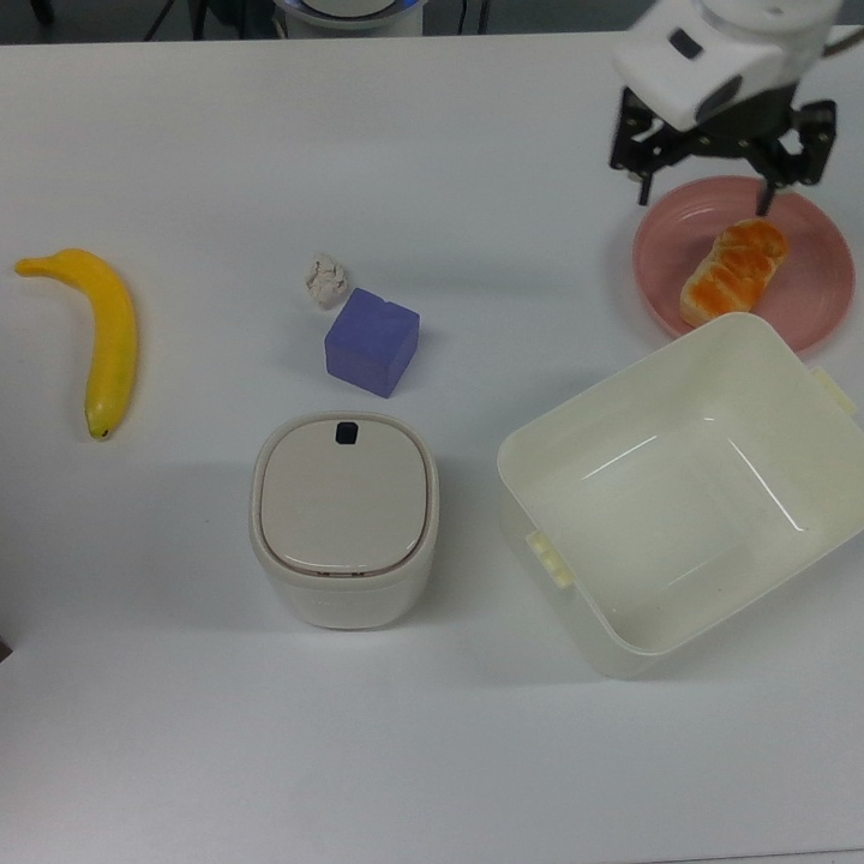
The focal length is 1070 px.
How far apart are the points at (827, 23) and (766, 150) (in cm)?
14.4
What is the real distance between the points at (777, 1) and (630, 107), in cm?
15.2
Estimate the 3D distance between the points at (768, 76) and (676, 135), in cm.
11.5
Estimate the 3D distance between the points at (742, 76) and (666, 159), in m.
0.137
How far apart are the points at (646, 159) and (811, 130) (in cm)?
11.2
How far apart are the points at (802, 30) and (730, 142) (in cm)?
13.6
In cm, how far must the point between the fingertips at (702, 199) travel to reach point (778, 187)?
6.2
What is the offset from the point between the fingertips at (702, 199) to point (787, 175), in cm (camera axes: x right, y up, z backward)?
4.7, 0.6, 5.2
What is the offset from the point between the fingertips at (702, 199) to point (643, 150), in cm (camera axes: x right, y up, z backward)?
-5.2, 2.7, 4.0
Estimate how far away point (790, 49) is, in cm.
60.5
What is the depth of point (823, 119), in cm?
70.5
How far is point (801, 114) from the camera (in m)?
0.709
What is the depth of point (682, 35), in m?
0.609
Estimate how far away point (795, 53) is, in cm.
60.9
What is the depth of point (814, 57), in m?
0.625
